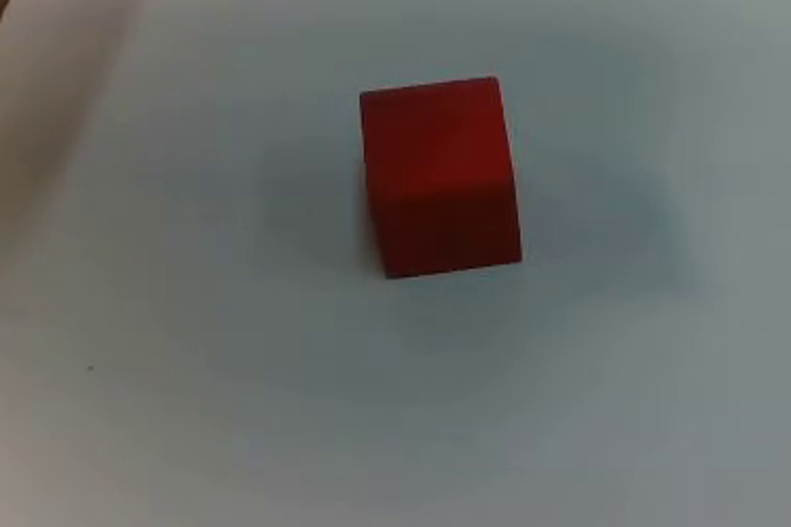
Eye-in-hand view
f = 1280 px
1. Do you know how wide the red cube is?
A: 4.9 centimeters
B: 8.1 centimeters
A
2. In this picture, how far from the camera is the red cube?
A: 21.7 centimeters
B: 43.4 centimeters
B
